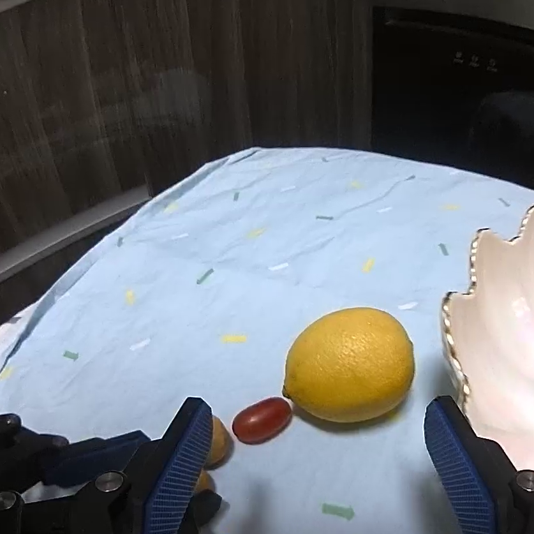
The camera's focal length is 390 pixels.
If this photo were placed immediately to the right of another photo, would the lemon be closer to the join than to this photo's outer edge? No
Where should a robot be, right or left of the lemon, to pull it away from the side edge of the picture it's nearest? Left
